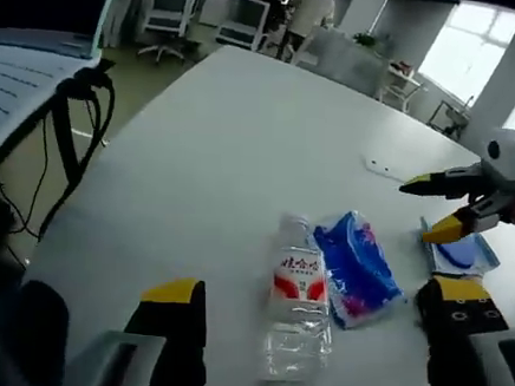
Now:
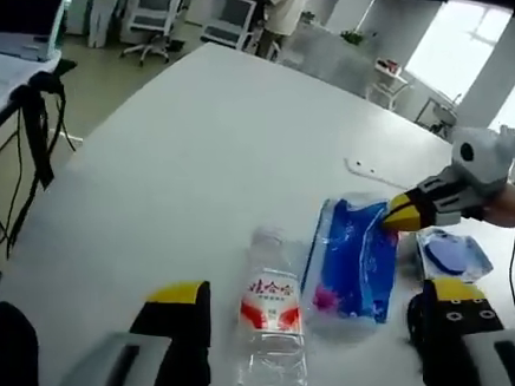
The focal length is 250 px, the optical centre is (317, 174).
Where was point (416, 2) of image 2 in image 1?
[428, 5]
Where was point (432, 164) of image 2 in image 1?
[447, 163]
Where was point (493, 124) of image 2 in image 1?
[506, 126]
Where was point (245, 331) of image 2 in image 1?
[277, 301]
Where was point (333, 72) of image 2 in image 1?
[347, 74]
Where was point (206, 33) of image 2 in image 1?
[221, 34]
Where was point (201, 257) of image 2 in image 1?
[232, 242]
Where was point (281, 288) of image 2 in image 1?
[310, 264]
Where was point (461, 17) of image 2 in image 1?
[472, 19]
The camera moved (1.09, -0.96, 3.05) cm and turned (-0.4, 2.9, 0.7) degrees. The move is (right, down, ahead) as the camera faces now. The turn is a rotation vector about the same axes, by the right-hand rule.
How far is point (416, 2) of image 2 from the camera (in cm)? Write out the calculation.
In image 1: (428, 5)
Lens distortion: too large to triangulate
Depth by eye ~ 425.1 cm
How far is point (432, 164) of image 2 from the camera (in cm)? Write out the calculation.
In image 1: (447, 163)
Lens distortion: too large to triangulate
Depth by eye ~ 77.8 cm
